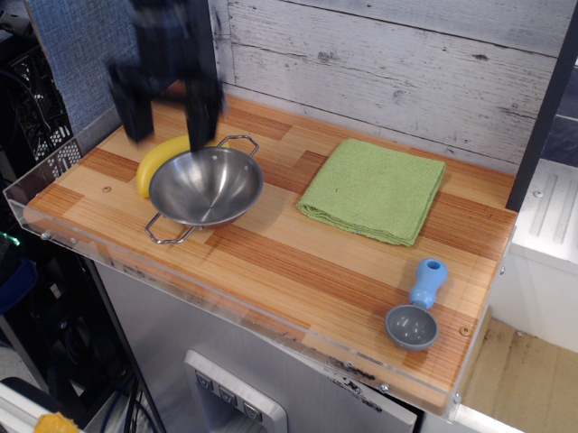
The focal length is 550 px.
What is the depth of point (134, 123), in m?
0.45
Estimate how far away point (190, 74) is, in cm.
41.9
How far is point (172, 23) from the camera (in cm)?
38.9
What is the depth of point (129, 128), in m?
0.45
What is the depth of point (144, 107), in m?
0.46
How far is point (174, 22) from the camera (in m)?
0.39
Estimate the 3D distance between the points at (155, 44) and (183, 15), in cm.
2.9
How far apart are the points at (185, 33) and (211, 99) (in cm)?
5.3
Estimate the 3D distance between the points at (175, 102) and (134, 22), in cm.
6.8
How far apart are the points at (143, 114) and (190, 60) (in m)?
0.06
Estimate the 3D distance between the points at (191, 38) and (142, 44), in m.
0.04
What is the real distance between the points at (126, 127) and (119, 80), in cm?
3.8
